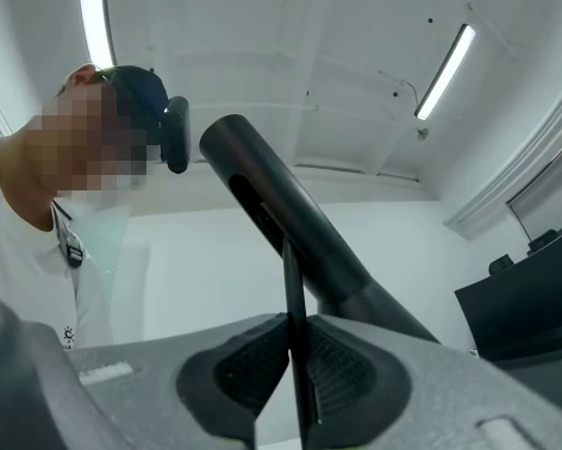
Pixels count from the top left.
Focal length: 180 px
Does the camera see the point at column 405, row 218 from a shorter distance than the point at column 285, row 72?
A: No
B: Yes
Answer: A
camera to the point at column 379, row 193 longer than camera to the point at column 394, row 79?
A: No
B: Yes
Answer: B
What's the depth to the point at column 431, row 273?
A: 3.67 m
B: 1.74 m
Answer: B
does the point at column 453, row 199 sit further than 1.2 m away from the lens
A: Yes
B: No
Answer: A
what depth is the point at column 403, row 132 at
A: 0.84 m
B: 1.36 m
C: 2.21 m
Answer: C
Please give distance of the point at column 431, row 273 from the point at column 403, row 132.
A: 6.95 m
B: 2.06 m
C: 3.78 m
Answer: B
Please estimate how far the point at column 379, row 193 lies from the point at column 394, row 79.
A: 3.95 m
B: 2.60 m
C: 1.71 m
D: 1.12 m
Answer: C
